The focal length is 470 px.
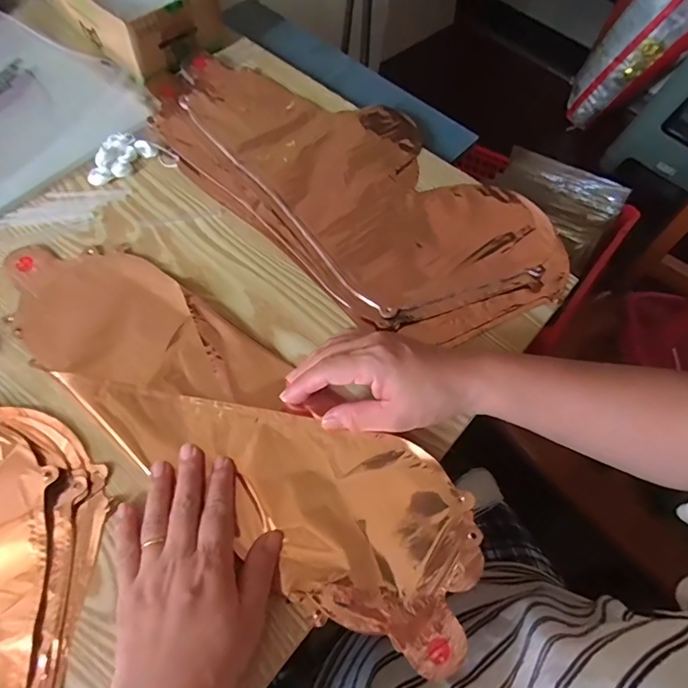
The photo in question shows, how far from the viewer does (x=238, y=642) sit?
27.0cm

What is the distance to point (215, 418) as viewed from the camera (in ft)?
1.204

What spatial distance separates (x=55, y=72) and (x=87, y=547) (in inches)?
20.82

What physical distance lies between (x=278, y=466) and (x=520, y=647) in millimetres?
203

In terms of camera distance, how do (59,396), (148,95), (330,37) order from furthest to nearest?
1. (330,37)
2. (148,95)
3. (59,396)

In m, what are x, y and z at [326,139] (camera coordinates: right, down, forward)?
(-0.019, -0.225, 0.517)

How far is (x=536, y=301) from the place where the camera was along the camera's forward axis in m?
0.444

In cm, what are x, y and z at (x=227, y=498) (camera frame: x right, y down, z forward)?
(-8.1, 10.7, 32.5)

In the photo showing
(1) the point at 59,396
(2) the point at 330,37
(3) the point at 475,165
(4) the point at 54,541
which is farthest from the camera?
(2) the point at 330,37

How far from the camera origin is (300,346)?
406 mm

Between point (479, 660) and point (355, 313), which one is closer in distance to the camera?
point (479, 660)

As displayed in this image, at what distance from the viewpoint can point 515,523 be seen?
550 millimetres

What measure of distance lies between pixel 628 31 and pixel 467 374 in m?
2.017

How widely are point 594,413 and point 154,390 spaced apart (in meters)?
0.331

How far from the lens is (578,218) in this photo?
2.577 ft

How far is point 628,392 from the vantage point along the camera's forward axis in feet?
1.066

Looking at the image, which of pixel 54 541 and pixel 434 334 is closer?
pixel 54 541

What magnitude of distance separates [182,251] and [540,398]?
341mm

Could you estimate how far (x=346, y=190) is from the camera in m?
0.493

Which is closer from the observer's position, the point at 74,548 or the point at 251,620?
the point at 251,620

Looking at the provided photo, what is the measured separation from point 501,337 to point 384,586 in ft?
0.750

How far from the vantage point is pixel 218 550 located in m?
0.296

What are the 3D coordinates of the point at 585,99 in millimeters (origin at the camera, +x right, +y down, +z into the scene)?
(912, -923, 1772)
